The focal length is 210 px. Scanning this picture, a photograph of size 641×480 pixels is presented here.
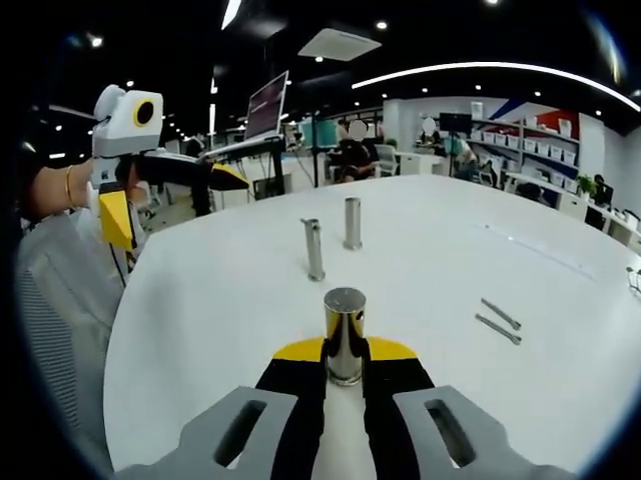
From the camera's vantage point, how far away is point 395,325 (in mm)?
156

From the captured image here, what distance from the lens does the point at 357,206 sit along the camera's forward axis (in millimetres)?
252

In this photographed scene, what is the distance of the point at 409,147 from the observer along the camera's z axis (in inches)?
200.12

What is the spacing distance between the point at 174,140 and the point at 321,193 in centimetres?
549.7

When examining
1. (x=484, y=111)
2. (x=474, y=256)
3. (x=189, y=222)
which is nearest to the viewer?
(x=474, y=256)

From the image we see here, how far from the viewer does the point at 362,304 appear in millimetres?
100

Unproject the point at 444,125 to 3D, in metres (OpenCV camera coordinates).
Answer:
(2.054, -2.211, 3.103)

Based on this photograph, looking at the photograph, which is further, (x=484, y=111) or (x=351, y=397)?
(x=484, y=111)

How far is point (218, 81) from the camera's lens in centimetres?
282.9

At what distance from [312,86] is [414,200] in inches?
68.88

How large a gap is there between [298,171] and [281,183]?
125.3 cm

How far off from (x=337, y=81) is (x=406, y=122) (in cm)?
453.1

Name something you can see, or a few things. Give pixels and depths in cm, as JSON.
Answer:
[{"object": "bare pin", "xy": [353, 223], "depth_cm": 25.9}]

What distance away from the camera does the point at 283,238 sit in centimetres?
31.7

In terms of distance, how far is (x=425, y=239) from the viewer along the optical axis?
29.3 centimetres

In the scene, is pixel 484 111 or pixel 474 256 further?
pixel 484 111

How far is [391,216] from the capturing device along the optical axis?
0.39 m

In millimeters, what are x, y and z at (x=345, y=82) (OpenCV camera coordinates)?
(100, -1439, 1481)
